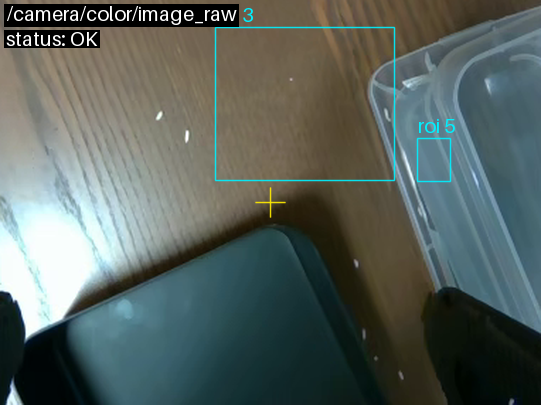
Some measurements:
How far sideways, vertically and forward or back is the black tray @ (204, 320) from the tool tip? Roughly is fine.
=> left: 1 cm, down: 15 cm and forward: 15 cm
